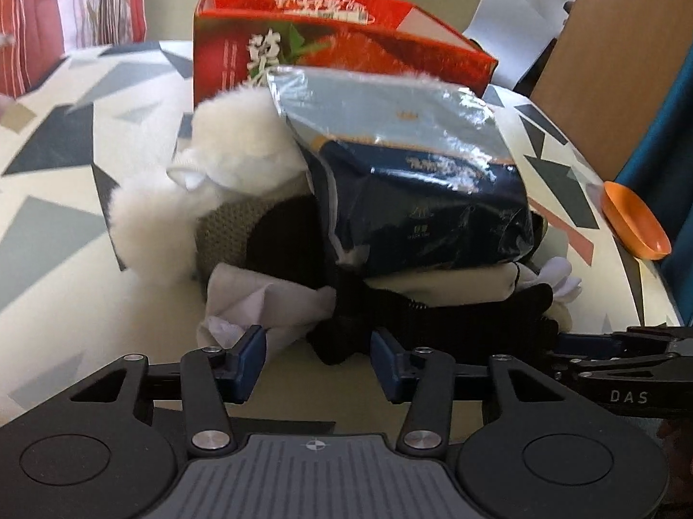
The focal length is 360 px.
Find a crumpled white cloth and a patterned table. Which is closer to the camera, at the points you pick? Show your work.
Crumpled white cloth: at (265, 300), depth ~ 18.0 cm
Patterned table: at (35, 238), depth ~ 21.9 cm
Comparison: 18.0 < 21.9
Closer: crumpled white cloth
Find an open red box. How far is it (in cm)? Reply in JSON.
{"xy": [323, 45], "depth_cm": 27.8}
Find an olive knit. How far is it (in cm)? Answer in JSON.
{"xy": [226, 232], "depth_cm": 19.7}
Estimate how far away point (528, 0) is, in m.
1.09
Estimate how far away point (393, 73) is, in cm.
31.0
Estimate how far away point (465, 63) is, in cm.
31.0
